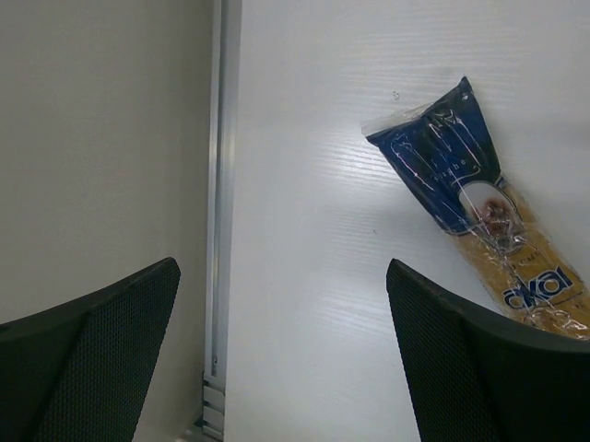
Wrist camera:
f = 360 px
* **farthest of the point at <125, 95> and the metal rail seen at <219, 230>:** metal rail seen at <219, 230>
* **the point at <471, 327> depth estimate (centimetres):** 8.0
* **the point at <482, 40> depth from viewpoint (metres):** 0.265
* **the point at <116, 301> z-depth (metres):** 0.099
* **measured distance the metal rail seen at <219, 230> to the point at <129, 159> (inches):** 4.6
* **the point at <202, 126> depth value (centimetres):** 41.4
